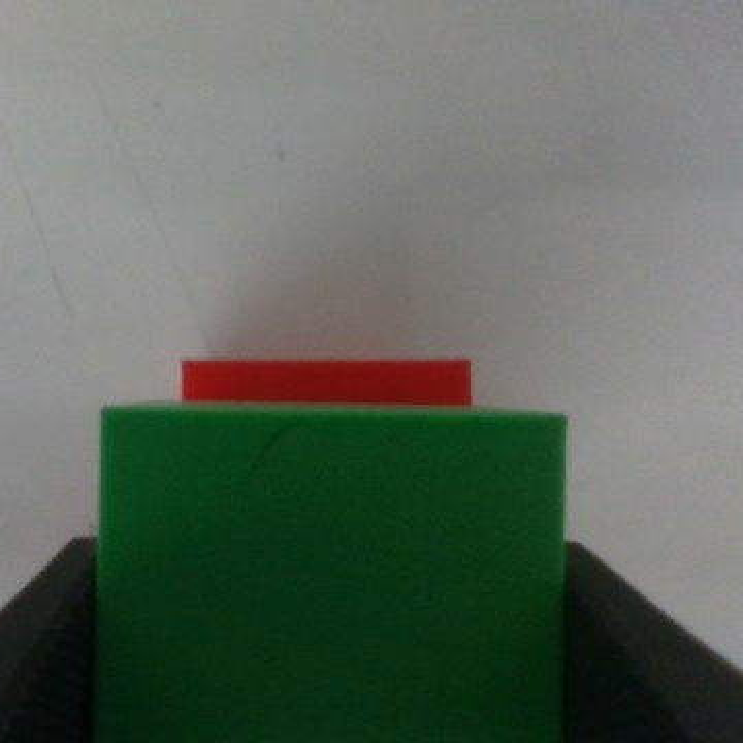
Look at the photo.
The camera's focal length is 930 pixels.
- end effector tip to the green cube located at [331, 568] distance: 1.4 centimetres.
